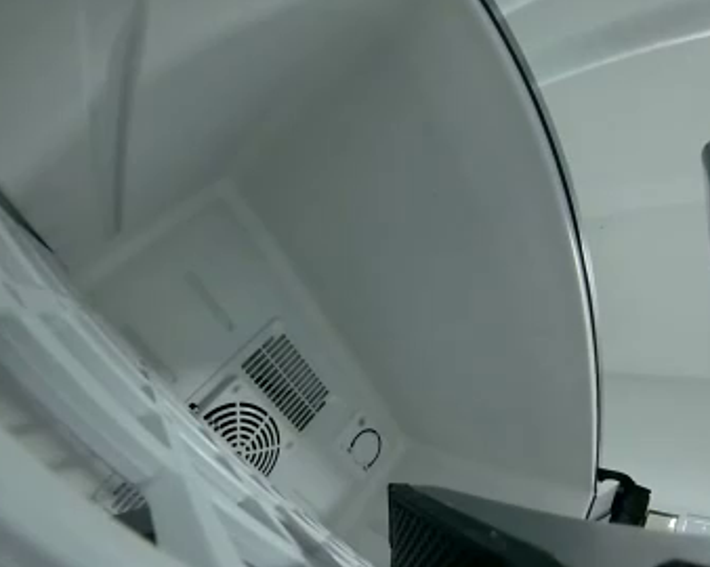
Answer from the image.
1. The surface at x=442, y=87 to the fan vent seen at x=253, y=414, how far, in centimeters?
It comes to 24.3 centimeters.
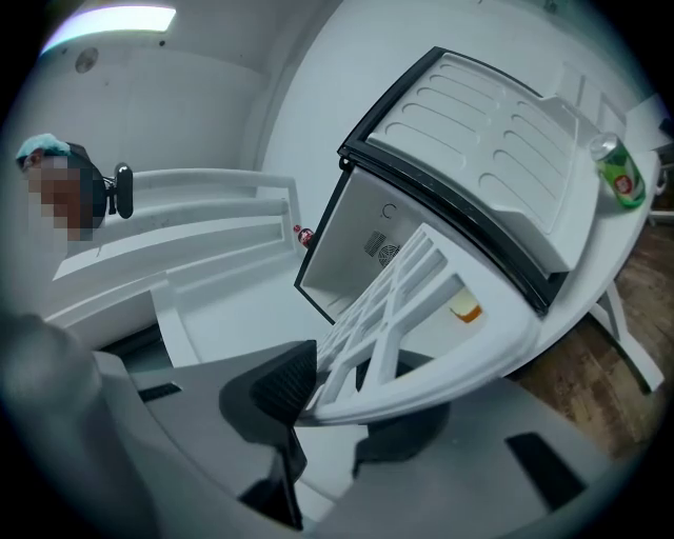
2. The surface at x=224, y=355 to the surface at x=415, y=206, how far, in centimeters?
It comes to 91.2 centimeters.
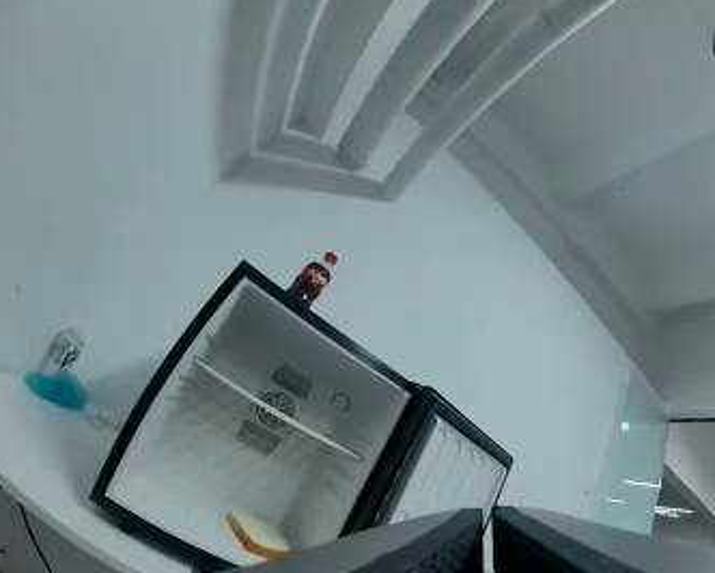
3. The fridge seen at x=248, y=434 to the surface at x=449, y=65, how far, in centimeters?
It comes to 194.7 centimeters.
